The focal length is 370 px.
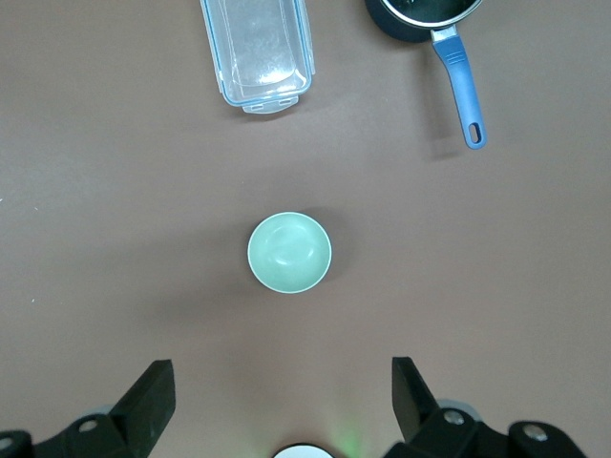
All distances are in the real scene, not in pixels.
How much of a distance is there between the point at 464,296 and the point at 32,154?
0.78 meters

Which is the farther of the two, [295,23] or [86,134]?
[86,134]

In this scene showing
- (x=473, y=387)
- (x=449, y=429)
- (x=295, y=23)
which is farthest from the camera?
(x=473, y=387)

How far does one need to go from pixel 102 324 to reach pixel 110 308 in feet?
0.12

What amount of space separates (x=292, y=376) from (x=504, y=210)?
0.48 metres

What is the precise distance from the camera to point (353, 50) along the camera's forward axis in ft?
1.92

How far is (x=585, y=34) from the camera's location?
1.903 ft

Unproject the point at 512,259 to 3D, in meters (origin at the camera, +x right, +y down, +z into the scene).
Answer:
(0.361, 0.050, 0.649)

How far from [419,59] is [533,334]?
530mm

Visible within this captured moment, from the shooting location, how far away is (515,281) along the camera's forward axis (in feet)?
2.15

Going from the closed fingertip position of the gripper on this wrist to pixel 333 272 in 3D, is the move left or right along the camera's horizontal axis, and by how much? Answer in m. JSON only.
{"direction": "right", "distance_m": 0.056}

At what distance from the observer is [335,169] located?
0.62 metres

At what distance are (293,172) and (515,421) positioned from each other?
0.64 metres

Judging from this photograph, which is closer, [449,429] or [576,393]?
[449,429]

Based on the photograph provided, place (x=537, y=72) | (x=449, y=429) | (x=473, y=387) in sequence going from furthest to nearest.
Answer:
(x=473, y=387) → (x=537, y=72) → (x=449, y=429)

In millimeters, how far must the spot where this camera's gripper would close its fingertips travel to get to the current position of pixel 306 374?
563

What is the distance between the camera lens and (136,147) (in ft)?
2.00

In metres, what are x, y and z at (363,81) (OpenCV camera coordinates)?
(0.089, -0.240, 0.593)

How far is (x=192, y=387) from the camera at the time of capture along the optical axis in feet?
2.26

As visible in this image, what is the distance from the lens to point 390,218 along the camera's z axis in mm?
635

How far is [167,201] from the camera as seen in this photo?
62.6 cm

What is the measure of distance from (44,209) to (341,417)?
653mm

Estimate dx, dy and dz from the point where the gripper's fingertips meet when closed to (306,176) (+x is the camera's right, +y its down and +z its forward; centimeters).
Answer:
(0.9, -14.9, 45.7)

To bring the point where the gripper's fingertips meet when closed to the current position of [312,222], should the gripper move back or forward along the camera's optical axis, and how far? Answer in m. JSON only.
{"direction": "forward", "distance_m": 0.441}

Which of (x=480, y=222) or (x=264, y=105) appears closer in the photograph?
(x=264, y=105)

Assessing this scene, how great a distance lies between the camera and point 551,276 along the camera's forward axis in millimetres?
655

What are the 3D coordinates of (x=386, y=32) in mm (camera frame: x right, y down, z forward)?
(123, -311, 577)
